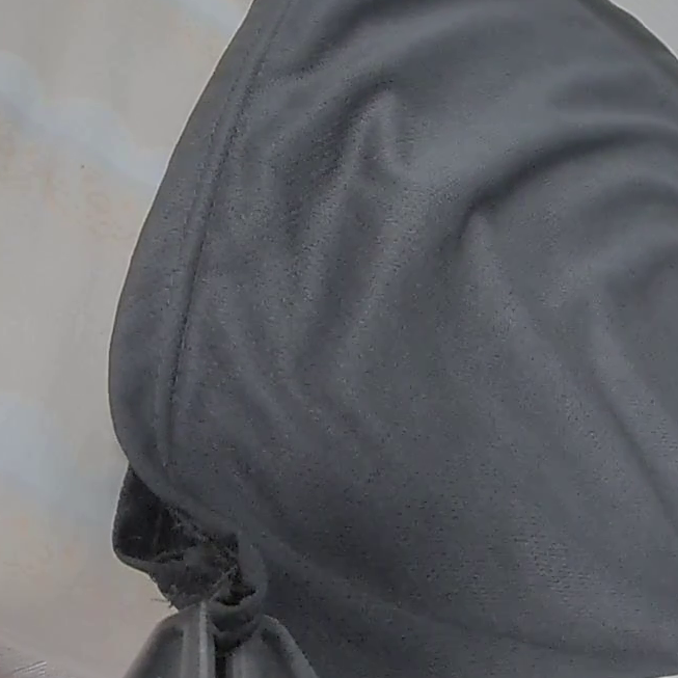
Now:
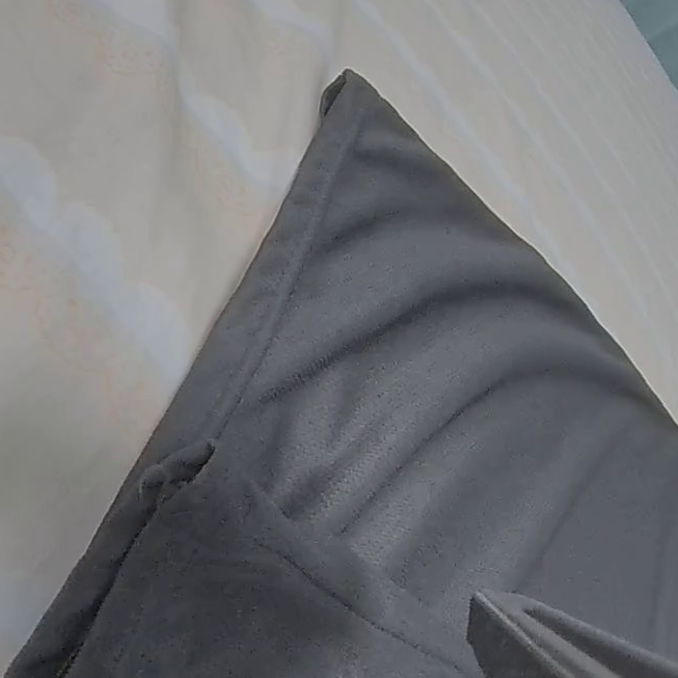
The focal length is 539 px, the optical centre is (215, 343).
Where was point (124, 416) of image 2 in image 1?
[211, 50]
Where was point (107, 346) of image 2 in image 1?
[181, 13]
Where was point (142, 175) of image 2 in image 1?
out of view
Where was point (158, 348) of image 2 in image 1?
[221, 12]
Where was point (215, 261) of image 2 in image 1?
out of view
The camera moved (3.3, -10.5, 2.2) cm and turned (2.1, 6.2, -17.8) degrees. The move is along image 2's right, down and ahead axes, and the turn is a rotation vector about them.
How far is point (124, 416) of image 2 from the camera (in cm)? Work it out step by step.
Same point in image 1: (211, 50)
Lens distortion: too large to triangulate
Depth by eye ≈ 14.0 cm
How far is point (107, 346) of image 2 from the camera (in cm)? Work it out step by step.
Same point in image 1: (181, 13)
Lens distortion: too large to triangulate
Depth by eye ≈ 14.3 cm
